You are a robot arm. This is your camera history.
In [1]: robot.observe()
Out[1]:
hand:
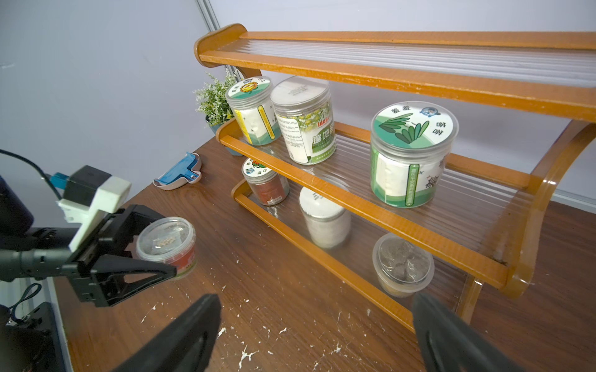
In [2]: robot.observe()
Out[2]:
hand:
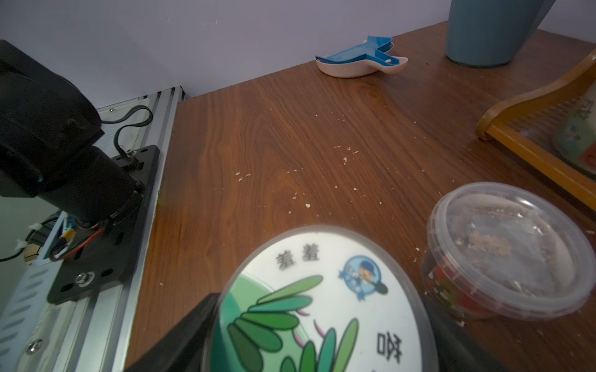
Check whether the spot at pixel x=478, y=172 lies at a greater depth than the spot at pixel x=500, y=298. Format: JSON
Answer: {"result": true}
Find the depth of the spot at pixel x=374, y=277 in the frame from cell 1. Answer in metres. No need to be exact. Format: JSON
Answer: {"result_m": 0.35}
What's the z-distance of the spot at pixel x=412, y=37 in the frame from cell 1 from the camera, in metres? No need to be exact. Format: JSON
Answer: {"result_m": 0.22}
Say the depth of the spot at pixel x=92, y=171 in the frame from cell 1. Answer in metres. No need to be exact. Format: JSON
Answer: {"result_m": 0.25}
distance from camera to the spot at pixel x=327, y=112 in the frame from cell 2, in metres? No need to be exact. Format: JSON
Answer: {"result_m": 0.33}
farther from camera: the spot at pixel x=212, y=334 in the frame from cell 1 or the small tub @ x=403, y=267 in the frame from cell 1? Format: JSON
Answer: {"result": "small tub @ x=403, y=267 in the frame from cell 1"}
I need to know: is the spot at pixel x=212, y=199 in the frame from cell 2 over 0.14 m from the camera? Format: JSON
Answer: {"result": true}
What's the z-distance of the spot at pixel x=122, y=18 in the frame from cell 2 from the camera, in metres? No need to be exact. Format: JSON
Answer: {"result_m": 0.38}
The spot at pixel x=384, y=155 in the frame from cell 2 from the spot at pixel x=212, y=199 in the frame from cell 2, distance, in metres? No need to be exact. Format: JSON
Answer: {"result_m": 0.21}
